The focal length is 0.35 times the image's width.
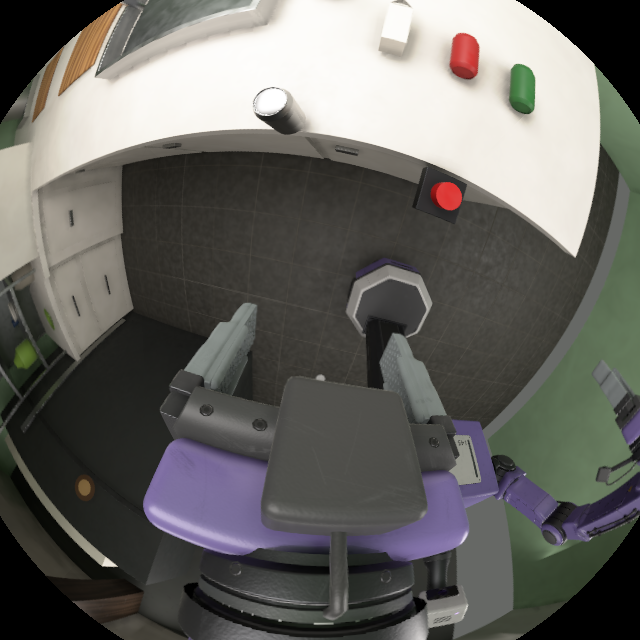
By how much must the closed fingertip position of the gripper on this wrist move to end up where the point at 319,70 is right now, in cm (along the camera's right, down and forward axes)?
(-0.3, -50.9, 9.4)

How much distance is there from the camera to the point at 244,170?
1.132 metres

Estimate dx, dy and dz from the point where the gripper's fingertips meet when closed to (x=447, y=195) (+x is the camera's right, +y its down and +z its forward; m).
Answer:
(0.223, -0.230, 0.154)

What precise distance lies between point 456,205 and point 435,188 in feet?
0.159

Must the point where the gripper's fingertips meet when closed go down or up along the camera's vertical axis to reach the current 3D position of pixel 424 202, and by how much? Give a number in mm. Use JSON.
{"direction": "up", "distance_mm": 233}

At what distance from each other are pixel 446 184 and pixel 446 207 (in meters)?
0.043

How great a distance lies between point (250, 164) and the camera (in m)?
1.109

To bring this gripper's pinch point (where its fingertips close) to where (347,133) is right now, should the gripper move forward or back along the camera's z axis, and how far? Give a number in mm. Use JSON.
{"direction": "forward", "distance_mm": 172}

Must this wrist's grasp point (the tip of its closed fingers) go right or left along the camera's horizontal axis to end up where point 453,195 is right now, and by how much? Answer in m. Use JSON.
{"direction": "right", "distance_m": 0.235}

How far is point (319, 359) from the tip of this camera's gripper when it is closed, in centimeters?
171.2

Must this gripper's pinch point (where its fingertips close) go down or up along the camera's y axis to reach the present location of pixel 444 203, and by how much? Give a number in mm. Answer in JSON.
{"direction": "up", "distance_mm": 217}

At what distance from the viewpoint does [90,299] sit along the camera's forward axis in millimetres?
1252

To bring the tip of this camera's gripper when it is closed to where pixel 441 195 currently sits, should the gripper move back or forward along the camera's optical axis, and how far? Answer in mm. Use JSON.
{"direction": "forward", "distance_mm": 157}

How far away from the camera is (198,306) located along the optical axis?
1.730 m

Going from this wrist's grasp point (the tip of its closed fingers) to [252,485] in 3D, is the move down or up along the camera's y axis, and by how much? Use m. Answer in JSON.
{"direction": "down", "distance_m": 0.031}

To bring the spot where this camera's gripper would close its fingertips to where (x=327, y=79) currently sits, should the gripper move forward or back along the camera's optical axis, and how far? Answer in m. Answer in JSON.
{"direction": "forward", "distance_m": 0.106}

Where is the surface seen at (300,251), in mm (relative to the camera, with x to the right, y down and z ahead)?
(-123, -434, 1384)

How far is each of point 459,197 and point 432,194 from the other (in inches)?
2.02

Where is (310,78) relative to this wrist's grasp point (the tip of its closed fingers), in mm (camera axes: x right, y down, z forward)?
(-21, -493, 107)

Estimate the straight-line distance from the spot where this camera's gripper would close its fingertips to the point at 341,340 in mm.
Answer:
1565
